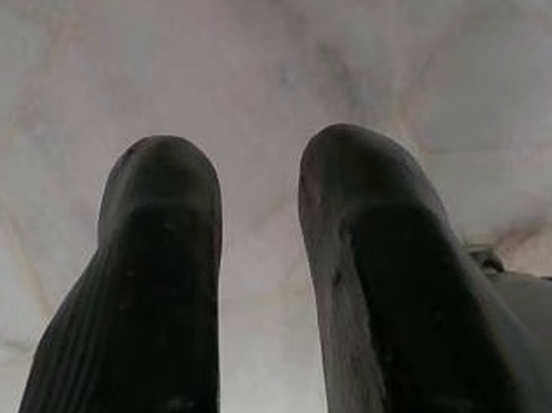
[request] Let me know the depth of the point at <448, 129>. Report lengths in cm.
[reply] 64.2 cm
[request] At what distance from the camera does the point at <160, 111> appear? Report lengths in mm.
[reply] 655 mm
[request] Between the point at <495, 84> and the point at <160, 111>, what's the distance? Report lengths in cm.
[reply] 30.2 cm
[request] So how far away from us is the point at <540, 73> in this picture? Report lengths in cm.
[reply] 63.6 cm
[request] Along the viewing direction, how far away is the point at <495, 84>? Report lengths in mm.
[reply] 637 mm
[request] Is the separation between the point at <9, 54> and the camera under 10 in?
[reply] no
